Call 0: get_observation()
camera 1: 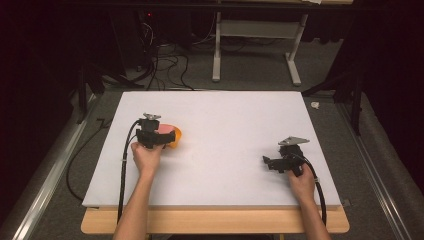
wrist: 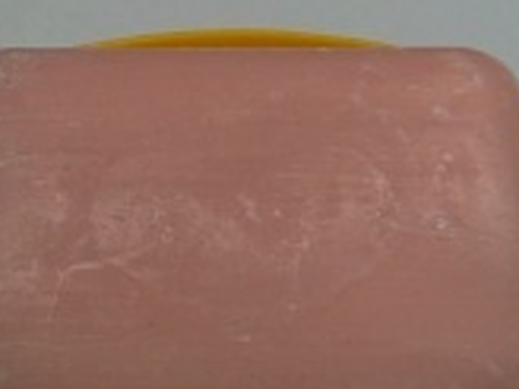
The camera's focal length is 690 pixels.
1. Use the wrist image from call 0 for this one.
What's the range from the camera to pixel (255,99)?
8.4 cm
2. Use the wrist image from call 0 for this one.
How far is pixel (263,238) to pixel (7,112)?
3.4 cm
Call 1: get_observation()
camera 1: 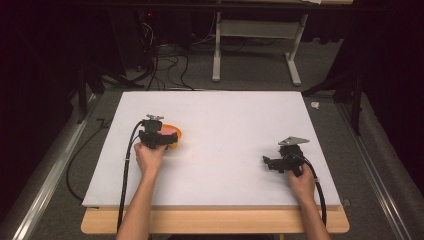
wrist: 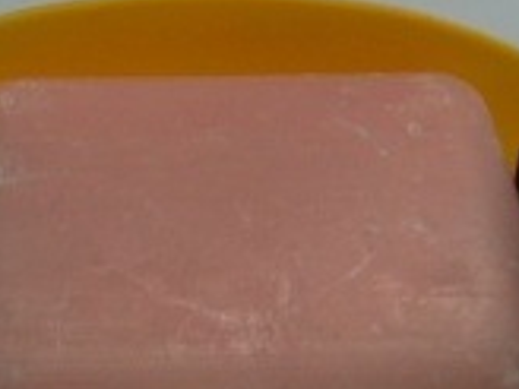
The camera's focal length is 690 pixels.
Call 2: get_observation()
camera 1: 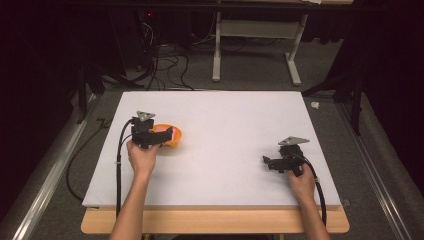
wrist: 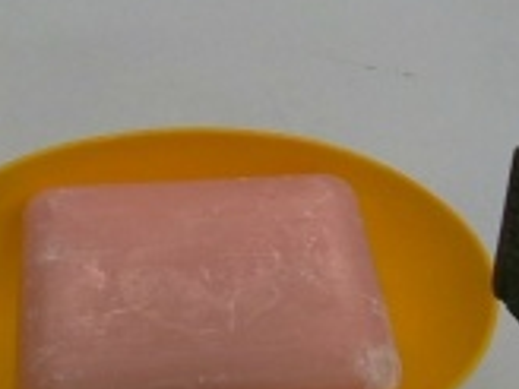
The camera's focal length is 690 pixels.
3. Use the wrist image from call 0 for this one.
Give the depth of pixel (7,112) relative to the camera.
8.0 cm
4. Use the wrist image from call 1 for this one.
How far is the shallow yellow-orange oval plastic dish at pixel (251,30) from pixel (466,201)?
4.2 cm
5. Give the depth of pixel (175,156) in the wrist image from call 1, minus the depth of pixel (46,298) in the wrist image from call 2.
-5.6 cm
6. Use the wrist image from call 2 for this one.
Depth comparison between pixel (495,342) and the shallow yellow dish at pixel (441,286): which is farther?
pixel (495,342)
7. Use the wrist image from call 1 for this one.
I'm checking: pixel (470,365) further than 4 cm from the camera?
yep
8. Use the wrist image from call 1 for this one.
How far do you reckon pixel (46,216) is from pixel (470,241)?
4.7 cm
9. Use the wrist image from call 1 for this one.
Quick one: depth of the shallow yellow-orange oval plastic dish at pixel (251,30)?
10.5 cm
